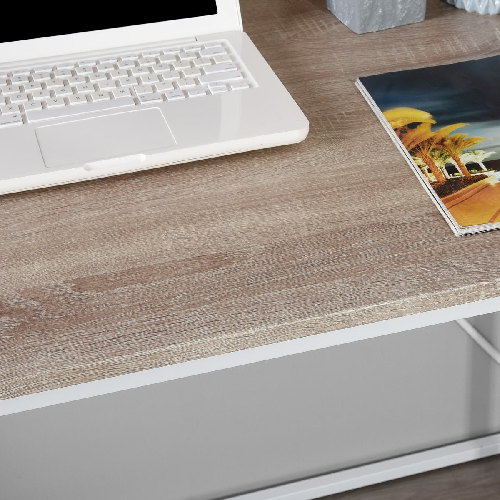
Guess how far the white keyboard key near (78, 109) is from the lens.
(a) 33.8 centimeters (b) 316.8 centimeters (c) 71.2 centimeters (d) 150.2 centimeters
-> (c)
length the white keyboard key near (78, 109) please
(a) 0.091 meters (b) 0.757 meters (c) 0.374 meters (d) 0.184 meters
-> (a)
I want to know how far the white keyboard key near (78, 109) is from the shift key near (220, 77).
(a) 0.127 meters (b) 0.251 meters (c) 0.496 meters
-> (a)
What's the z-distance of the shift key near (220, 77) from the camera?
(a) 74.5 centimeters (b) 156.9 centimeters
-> (a)
